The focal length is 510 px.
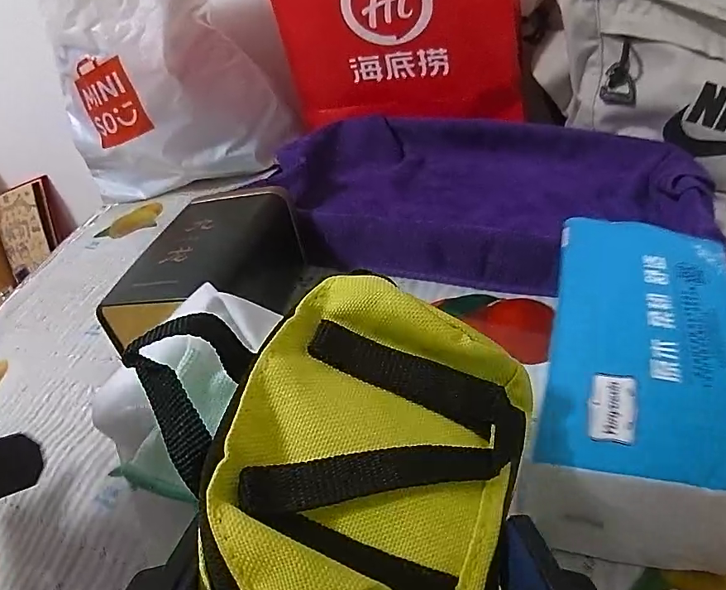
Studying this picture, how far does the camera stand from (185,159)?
499 millimetres

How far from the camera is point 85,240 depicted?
0.50m

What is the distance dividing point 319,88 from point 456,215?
233 millimetres

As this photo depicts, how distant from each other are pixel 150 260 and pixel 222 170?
26.2 centimetres

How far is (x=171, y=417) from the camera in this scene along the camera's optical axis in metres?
0.11

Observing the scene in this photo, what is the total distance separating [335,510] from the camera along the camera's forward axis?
9.6 centimetres

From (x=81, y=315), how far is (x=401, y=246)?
0.27 metres

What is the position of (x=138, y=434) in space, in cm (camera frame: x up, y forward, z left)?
(-5.4, 18.9, 9.3)

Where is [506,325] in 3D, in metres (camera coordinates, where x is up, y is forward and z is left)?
(-0.015, 0.275, -0.079)

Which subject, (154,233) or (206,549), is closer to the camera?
(206,549)

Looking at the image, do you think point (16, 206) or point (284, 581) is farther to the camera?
point (16, 206)

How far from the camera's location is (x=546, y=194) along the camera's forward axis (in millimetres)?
383

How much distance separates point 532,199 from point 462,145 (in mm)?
114

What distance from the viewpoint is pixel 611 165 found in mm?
394

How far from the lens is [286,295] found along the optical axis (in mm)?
323

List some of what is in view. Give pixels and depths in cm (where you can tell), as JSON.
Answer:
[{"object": "purple towel", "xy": [485, 202], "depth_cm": 38.6}, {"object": "yellow pouch", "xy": [365, 491], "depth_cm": 9.8}, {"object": "blue tissue pack", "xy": [651, 392], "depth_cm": 14.8}, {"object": "pale green cloth", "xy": [207, 375]}, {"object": "grey Nike bag", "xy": [717, 94], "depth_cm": 33.3}, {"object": "dark tin box", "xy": [204, 268], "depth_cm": 25.6}]

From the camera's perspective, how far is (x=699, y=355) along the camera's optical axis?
0.511 ft

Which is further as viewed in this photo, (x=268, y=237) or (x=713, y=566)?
(x=268, y=237)
